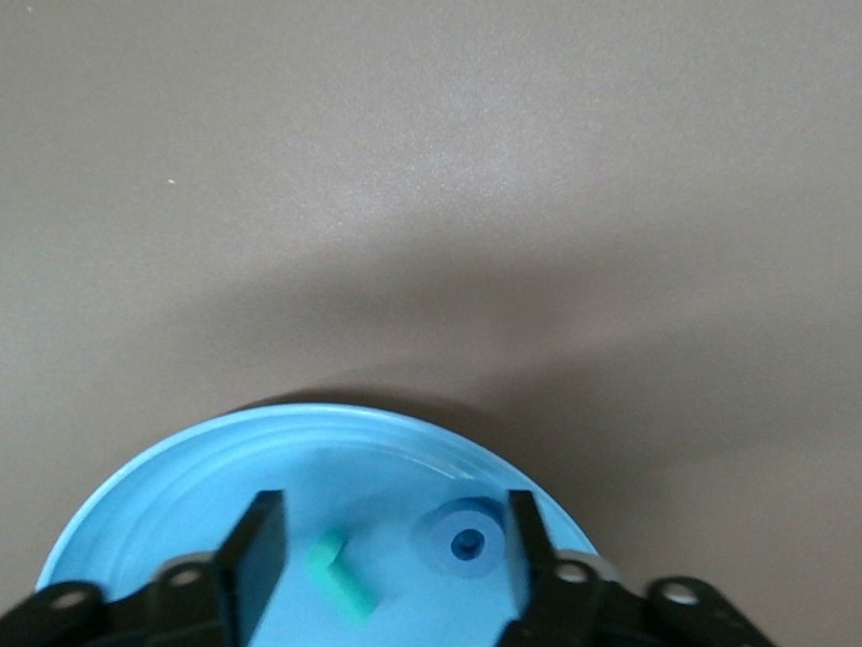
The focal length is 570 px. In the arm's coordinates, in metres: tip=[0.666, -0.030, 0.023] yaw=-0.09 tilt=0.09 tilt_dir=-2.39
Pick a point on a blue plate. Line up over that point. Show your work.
Blue plate: pixel (414, 495)
Spot straight below the gripper: (402, 481)
Offset right in the image ≈ 0.004 m
Offset up in the image ≈ -0.006 m
Image right, in the arm's axes = (cos(yaw), sin(yaw)) = (cos(-0.09), sin(-0.09)) = (0.996, -0.090)
Image up, in the arm's axes = (-sin(yaw), cos(yaw)) = (0.090, 0.996)
Move = offset right × image right + offset up × image up = 0.004 × (0.996, -0.090) + (-0.006) × (0.090, 0.996) = (0.003, -0.006) m
New position = tip + move = (0.666, -0.030) + (0.003, -0.006) = (0.669, -0.036) m
Distance to move = √(0.003² + (-0.006)²) = 0.007 m
Lined up already (within 0.02 m)? 0.007 < 0.02, so yes
